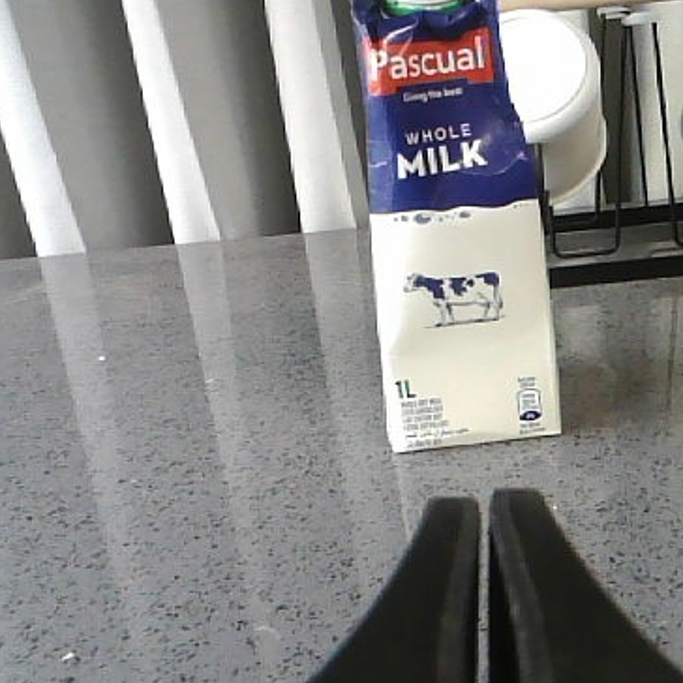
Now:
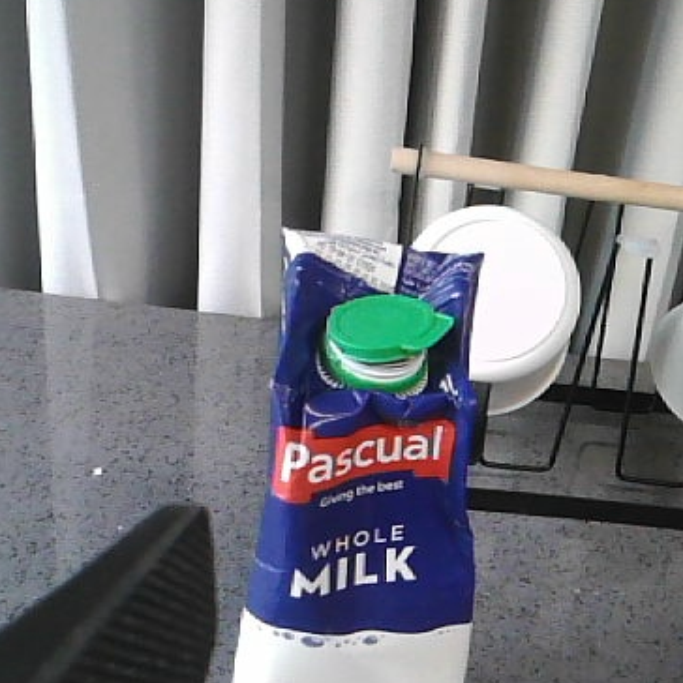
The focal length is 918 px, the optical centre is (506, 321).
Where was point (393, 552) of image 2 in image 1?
[466, 145]
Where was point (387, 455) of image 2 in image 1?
[445, 66]
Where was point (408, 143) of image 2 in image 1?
hidden
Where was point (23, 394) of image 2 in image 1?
[179, 291]
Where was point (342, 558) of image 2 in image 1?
[429, 147]
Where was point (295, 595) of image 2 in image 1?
[402, 177]
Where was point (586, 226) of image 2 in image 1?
[611, 76]
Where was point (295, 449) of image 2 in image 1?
[377, 54]
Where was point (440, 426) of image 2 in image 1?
[478, 36]
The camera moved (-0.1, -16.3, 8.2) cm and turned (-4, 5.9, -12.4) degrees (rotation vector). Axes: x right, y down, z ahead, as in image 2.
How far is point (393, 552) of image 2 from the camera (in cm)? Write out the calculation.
In image 1: (466, 145)
Lens distortion: small
With the camera's turn undone = (466, 145) rotated by (4, -5.9, 12.4) degrees = (417, 61)
Shift in y = 61 - 552 = -491 px
Pixels from centre = 61 - 321 = -260 px
Depth = (focal length · move down - pixels from centre · move ahead) / shift = (918 · (-16.3) - (-260) · 8.2) / (-491) = (-14963.4 - (-2132)) / (-491) = -12831.4 / (-491) = 26.1 cm
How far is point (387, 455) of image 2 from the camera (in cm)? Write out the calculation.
In image 1: (445, 66)
Lens distortion: small
With the camera's turn undone = (445, 66) rotated by (4, -5.9, 12.4) degrees = (413, -25)
Shift in y = -25 - 455 = -480 px
Pixels from centre = -25 - 321 = -346 px
Depth = (focal length · move down - pixels from centre · move ahead) / shift = (918 · (-16.3) - (-346) · 8.2) / (-480) = (-14963.4 - (-2837.2)) / (-480) = -12126.2 / (-480) = 25.3 cm
